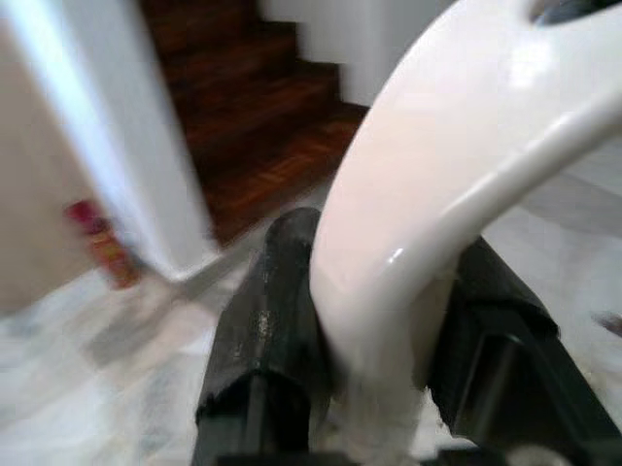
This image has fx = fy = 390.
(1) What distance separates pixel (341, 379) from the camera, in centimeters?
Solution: 6.5 centimeters
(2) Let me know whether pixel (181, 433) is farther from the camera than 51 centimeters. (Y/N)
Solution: Y
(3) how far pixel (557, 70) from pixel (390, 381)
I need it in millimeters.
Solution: 52 millimeters
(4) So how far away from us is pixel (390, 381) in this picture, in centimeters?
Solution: 6.4 centimeters
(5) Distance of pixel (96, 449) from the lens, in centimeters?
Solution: 89.7 centimeters
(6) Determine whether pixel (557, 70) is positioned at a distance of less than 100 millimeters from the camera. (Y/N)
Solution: Y
